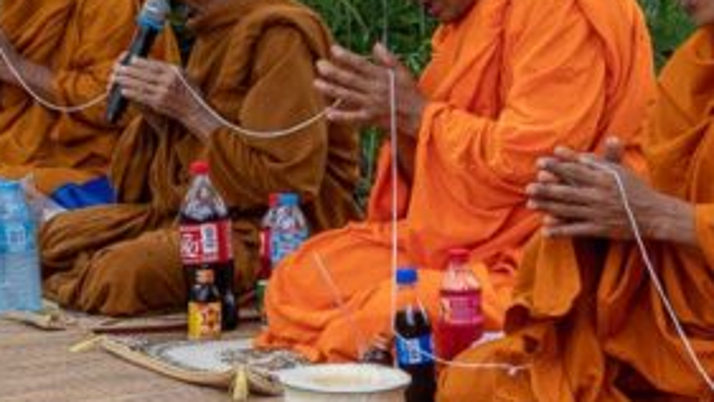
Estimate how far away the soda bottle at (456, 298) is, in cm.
557.8
